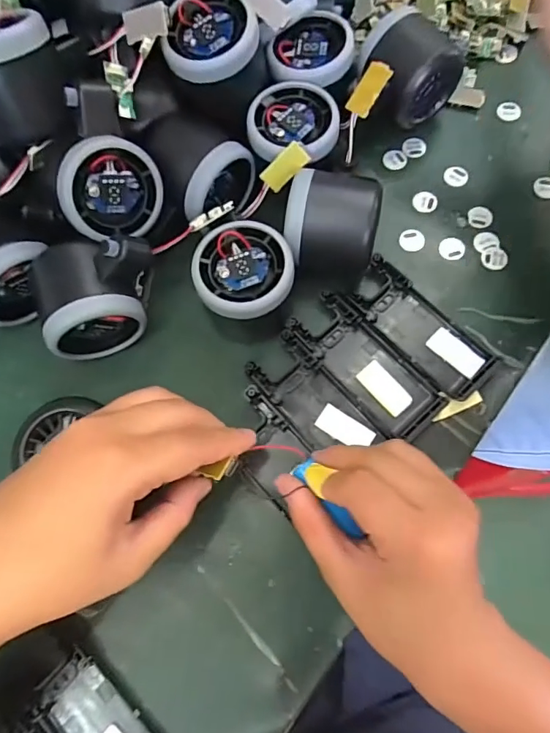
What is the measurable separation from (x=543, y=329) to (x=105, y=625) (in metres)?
0.32

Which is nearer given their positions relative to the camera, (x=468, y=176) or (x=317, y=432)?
(x=317, y=432)

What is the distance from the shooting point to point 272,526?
282mm

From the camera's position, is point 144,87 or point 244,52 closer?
point 244,52

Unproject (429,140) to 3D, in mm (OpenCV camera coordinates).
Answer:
(114, -167, 354)

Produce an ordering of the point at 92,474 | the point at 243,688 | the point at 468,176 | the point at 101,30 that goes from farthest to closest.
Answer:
the point at 468,176 > the point at 101,30 > the point at 243,688 > the point at 92,474

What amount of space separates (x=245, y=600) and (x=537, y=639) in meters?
1.32

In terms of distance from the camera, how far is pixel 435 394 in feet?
0.95

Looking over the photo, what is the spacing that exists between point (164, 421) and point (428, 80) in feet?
0.93

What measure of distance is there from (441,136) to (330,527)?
0.29m

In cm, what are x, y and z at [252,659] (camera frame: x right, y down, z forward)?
(-1.2, 15.8, 25.9)

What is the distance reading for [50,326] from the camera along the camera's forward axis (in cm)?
26.7

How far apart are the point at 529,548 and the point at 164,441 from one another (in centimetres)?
133.4

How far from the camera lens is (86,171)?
0.869 feet

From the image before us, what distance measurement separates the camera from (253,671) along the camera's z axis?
0.844 feet

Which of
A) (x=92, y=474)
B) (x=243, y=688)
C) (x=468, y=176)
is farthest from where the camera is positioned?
(x=468, y=176)

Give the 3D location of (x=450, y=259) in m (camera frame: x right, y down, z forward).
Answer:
(0.119, -0.072, 0.325)

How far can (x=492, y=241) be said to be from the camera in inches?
12.75

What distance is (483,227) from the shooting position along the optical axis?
0.33m

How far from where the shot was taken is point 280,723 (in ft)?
0.82

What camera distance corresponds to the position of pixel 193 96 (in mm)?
307

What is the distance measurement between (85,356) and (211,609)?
0.17 metres

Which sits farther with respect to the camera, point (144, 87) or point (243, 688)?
point (144, 87)
